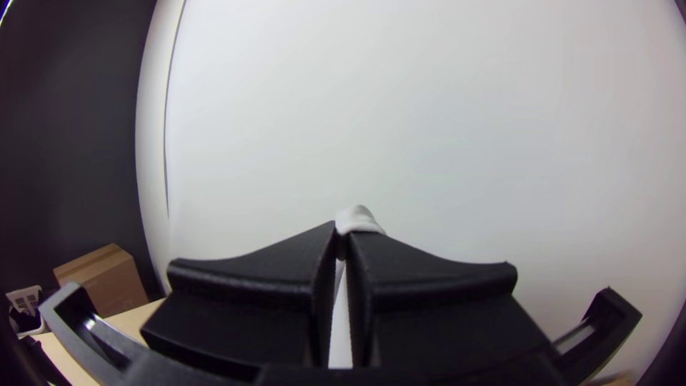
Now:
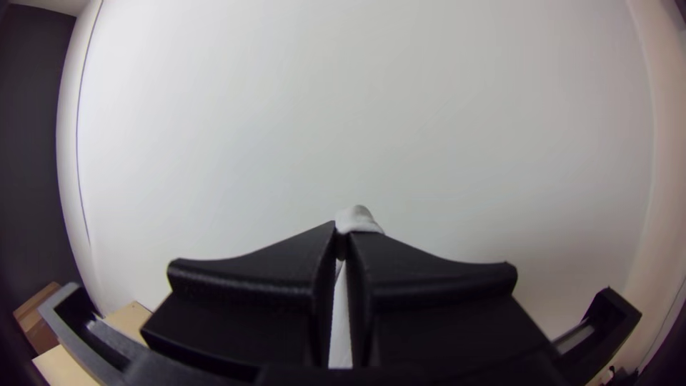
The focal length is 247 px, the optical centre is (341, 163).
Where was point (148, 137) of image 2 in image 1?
[296, 84]
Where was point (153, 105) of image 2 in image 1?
[306, 49]
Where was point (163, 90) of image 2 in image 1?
[324, 32]
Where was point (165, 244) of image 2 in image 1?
[302, 213]
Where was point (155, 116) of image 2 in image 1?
[310, 61]
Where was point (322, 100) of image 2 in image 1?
[535, 64]
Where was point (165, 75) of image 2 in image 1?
[325, 17]
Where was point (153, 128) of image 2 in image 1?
[305, 74]
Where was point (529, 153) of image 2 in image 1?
[667, 145]
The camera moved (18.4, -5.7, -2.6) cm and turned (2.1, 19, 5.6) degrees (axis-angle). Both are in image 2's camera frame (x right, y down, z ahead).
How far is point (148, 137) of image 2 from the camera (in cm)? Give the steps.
Same point in image 1: (296, 84)
Lens distortion: too large to triangulate
Depth ~ 40.2 cm
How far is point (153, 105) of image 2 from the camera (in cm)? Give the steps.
Same point in image 1: (306, 49)
Lens distortion: too large to triangulate
Depth ~ 39.6 cm
